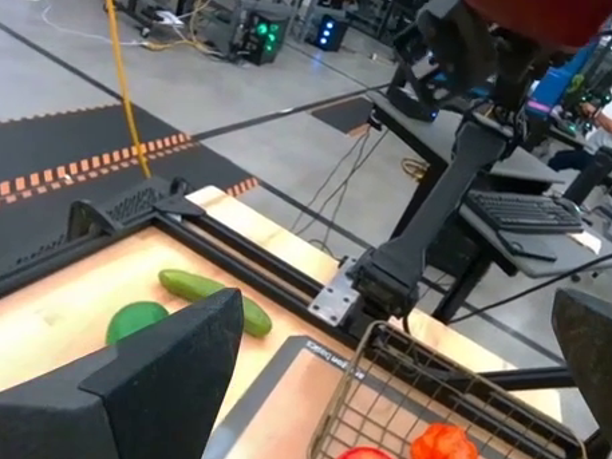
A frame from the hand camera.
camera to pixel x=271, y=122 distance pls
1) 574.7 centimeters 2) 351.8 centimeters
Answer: 2
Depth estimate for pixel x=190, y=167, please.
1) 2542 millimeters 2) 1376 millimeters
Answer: 1
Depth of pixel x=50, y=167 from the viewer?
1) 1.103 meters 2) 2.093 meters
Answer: 2
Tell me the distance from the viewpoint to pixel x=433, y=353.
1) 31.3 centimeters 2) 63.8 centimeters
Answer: 2
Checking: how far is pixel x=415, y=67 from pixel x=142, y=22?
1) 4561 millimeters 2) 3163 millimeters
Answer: 1
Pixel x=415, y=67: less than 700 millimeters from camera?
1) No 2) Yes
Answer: 2
